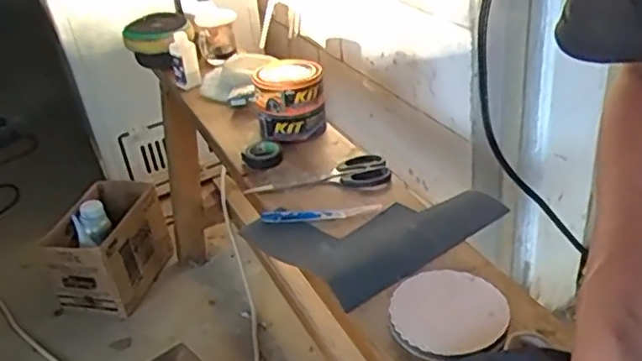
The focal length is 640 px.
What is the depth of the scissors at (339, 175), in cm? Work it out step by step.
Opposite edges: (247, 189), (389, 181)
Actual size across the view ≈ 20.4 cm
Apparent size = √((389 − 247)² + (189 − 181)²) = 142 px
Depth = focal length × actual size ÷ apparent size = 640 × 20.4 ÷ 142 = 91.9 cm
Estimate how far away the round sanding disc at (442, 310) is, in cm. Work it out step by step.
Opposite edges: (389, 315), (510, 315)
Actual size across the view ≈ 12.5 cm
Apparent size = 510 − 389 = 121 px
Depth = focal length × actual size ÷ apparent size = 640 × 12.5 ÷ 121 = 66.1 cm
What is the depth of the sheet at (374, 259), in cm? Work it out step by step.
Opposite edges: (250, 244), (507, 208)
Actual size across the view ≈ 32.9 cm
Apparent size = √((507 − 250)² + (244 − 208)²) = 260 px
Depth = focal length × actual size ÷ apparent size = 640 × 32.9 ÷ 260 = 81.0 cm
